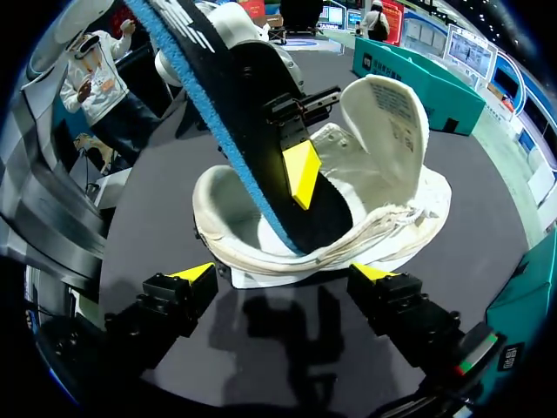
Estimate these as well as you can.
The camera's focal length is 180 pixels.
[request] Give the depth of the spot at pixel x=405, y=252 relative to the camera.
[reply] 14.7 cm.
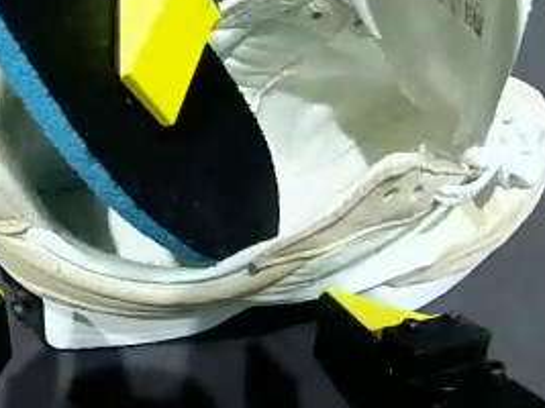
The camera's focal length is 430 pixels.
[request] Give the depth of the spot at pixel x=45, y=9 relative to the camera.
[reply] 6.4 cm.
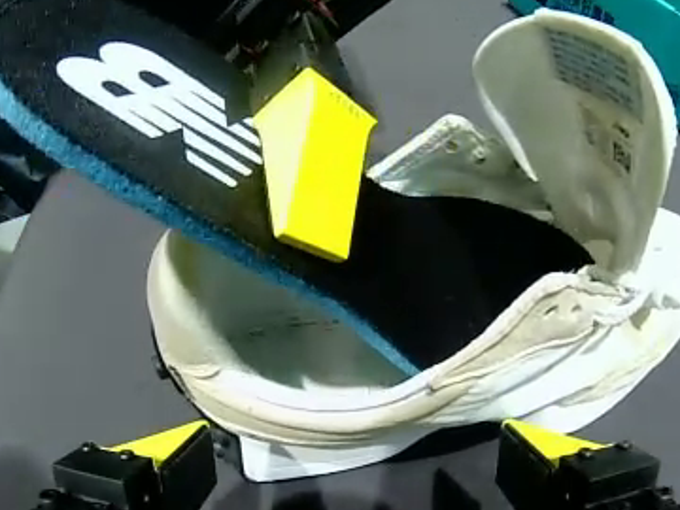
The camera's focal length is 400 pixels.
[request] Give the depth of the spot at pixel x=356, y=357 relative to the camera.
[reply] 14.0 cm.
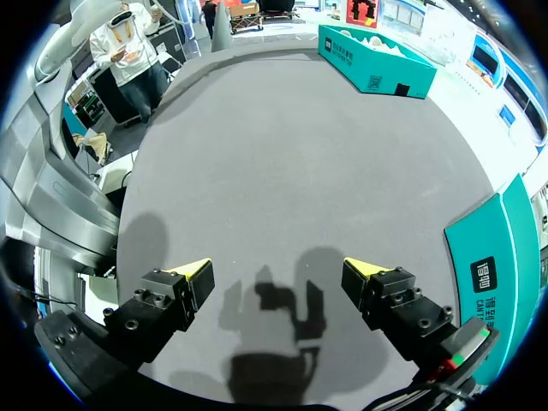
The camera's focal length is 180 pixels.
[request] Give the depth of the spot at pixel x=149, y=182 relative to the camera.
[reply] 31.0 cm.
